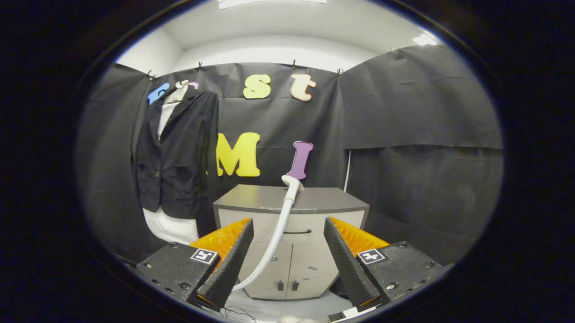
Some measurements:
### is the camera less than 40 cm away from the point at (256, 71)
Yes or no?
No.

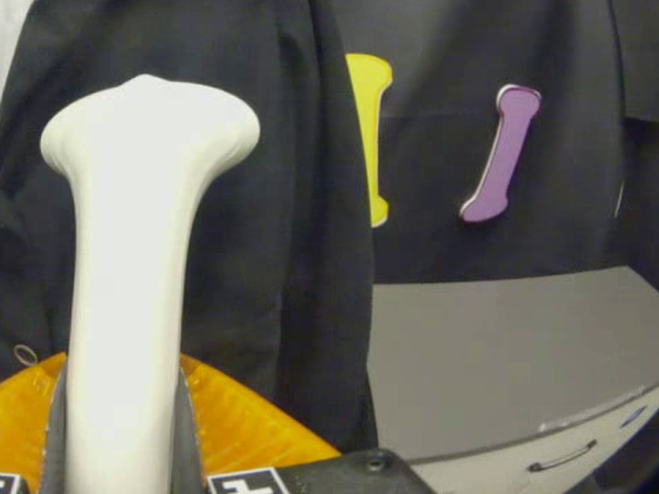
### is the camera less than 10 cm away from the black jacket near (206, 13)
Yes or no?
No.

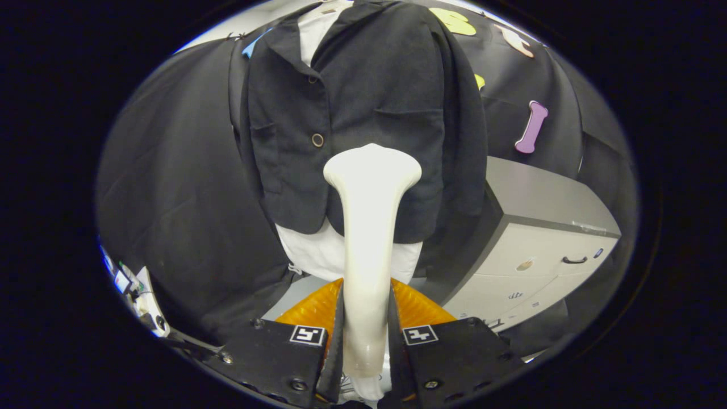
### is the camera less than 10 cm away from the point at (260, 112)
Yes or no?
No.

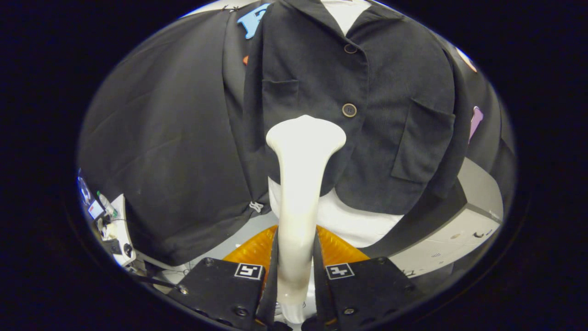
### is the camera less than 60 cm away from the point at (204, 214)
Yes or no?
Yes.

